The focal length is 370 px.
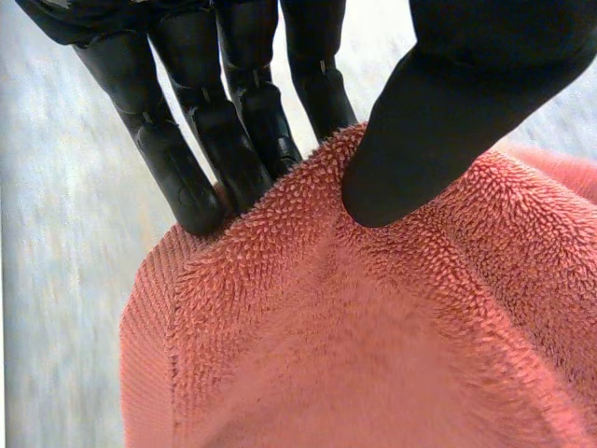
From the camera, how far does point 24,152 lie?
64.1 centimetres

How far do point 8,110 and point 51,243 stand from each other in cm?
29.1

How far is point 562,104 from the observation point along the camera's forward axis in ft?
2.33

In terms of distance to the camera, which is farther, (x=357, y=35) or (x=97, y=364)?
(x=357, y=35)

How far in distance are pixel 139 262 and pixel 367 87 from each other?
1.725 feet

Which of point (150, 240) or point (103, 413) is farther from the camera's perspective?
point (150, 240)

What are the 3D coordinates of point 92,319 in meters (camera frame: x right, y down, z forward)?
(-0.311, 0.139, 0.547)

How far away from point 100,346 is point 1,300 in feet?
0.56

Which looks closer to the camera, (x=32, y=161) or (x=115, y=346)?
(x=115, y=346)

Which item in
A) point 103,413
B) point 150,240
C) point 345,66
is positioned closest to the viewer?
point 103,413

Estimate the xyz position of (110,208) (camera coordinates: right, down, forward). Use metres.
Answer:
(-0.316, -0.031, 0.610)

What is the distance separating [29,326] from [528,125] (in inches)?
36.16

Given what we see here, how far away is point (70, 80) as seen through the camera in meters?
0.70

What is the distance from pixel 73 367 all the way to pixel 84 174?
0.32 meters

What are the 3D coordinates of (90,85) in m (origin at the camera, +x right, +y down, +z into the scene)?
(-0.400, -0.272, 0.697)

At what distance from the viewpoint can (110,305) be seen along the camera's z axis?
1.820 ft

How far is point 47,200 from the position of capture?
0.61 meters

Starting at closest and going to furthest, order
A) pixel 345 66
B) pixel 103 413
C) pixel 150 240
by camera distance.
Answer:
1. pixel 103 413
2. pixel 150 240
3. pixel 345 66

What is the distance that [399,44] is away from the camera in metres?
0.75

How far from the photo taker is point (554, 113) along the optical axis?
0.70 m

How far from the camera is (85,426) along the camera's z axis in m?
0.50

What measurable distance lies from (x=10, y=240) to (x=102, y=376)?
0.27 metres

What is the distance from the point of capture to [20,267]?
571mm
